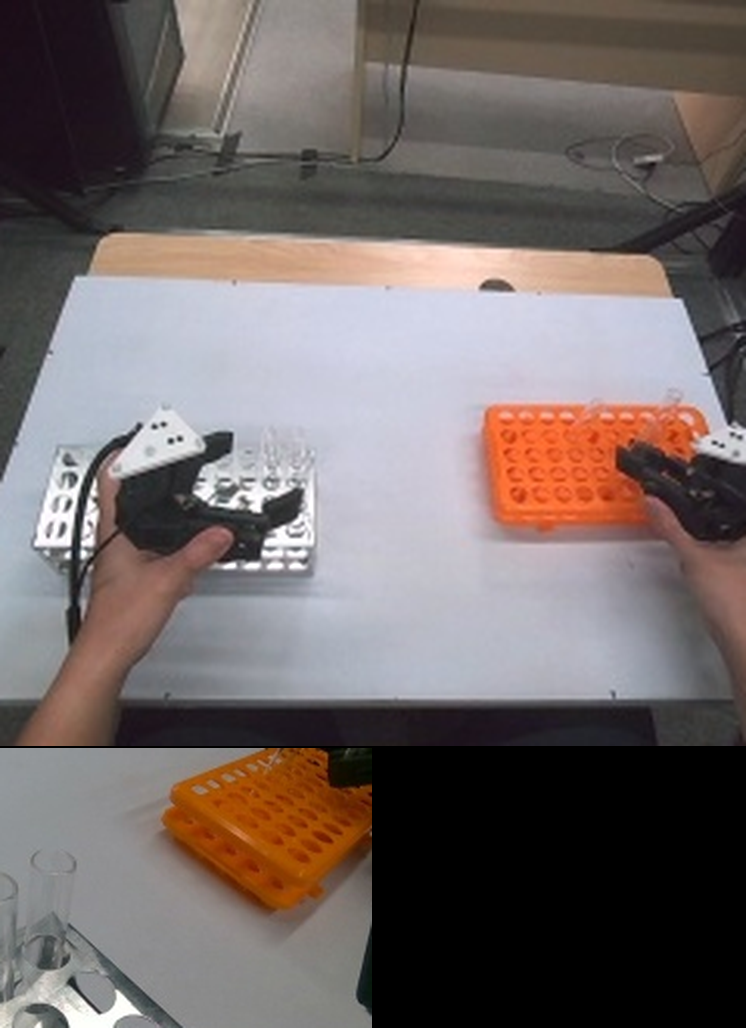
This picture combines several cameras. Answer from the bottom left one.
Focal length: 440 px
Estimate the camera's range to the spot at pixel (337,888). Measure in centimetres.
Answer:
Somewhere near 41.1 centimetres.
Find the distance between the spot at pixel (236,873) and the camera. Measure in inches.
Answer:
The depth is 13.5 inches.
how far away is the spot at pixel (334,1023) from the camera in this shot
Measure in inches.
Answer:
Approximately 11.6 inches.
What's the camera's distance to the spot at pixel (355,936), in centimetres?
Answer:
It's roughly 37.0 centimetres from the lens.
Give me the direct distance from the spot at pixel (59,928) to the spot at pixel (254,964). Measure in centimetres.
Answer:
I'd say 18.3 centimetres.
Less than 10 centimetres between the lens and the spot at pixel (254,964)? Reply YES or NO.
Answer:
NO.
